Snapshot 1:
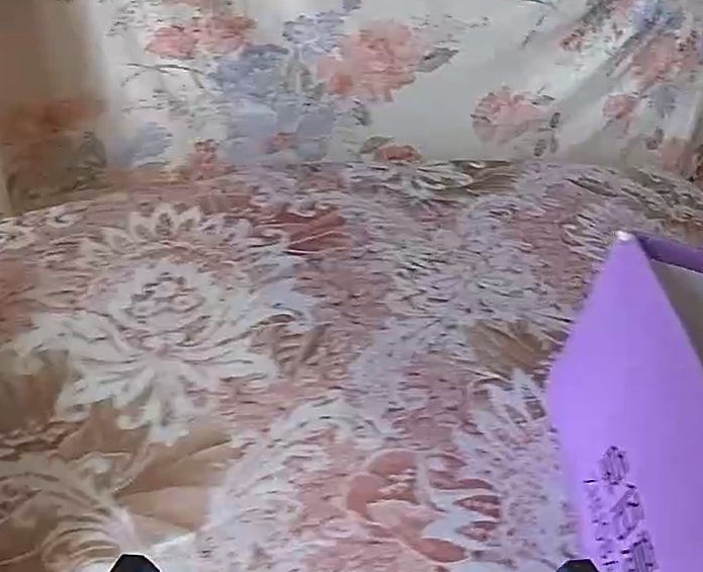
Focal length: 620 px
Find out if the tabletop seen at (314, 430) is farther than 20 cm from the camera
yes
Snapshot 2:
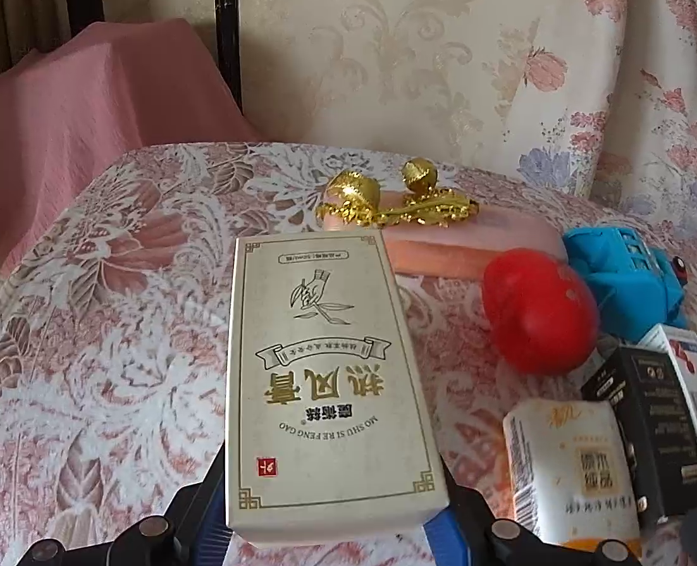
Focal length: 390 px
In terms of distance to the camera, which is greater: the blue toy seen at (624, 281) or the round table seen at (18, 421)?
The blue toy is more distant.
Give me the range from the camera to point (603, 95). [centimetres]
Point (603, 95) sits about 36.7 cm away.
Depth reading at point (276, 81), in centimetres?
The camera is 60.9 cm from point (276, 81).
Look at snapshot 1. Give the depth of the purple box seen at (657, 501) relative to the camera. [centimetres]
Estimated at 21.7 cm.
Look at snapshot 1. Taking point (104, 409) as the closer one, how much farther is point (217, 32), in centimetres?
Approximately 30.7 cm.
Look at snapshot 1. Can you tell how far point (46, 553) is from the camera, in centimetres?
Around 23.0 cm.
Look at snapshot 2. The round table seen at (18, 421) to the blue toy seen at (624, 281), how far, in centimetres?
They're about 33.3 cm apart.
